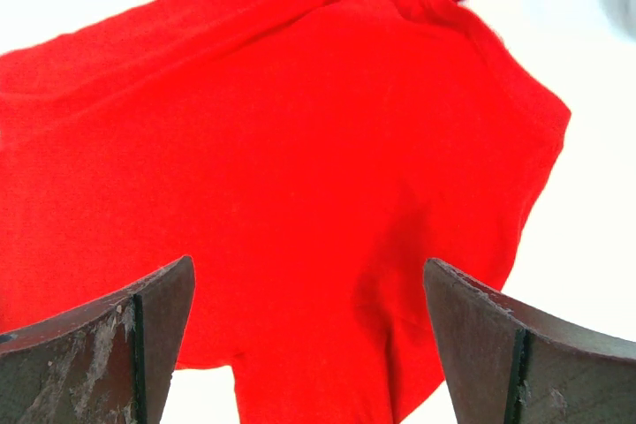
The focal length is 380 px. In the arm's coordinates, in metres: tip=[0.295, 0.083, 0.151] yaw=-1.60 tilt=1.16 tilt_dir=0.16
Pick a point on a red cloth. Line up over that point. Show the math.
Red cloth: at (311, 141)
Where the gripper would land: (386, 288)
Error right in the image: about -0.057 m
Error up in the image: about 0.120 m
Image right, in the arm's axes = (cos(yaw), sin(yaw)) = (cos(-1.60), sin(-1.60)) = (-0.029, -1.000)
Image up, in the arm's axes = (-sin(yaw), cos(yaw)) = (1.000, -0.029)
Move = error right * image right + error up * image up = -0.057 * (-0.029, -1.000) + 0.120 * (1.000, -0.029) = (0.122, 0.054) m
Target = tip + move = (0.295, 0.083) + (0.122, 0.054) = (0.417, 0.137) m
Distance to move = sqrt(0.122^2 + 0.054^2) = 0.133 m
Lined up before moving (within 0.02 m)? 0.133 >= 0.02, so no
